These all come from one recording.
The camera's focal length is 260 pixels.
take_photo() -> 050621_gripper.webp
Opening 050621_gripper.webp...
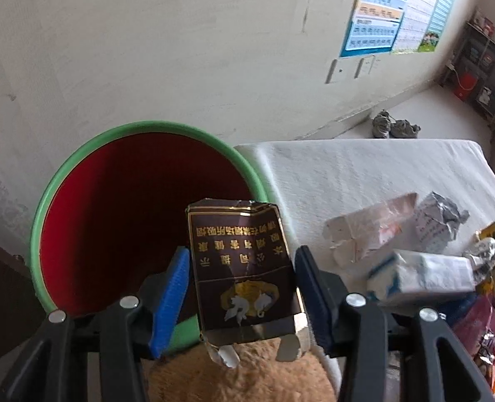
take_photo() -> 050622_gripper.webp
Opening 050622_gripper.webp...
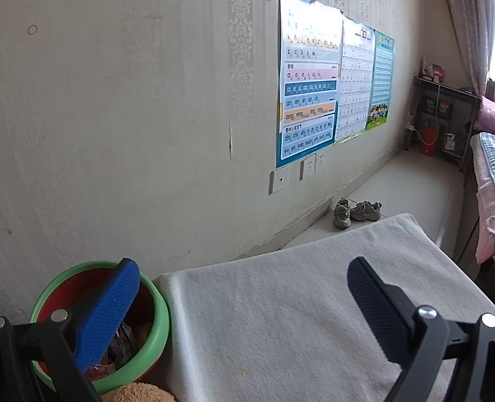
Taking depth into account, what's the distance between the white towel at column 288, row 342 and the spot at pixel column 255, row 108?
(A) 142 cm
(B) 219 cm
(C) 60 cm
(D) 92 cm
(C)
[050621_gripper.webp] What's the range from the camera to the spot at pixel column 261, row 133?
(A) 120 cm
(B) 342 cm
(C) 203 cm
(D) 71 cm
(D)
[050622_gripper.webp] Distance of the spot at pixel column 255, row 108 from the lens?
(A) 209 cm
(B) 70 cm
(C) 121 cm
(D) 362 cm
(B)
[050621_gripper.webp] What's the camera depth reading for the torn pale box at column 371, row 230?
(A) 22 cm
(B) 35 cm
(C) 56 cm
(A)
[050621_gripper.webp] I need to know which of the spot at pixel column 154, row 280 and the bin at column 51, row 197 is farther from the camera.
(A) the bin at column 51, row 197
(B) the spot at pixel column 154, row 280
(A)
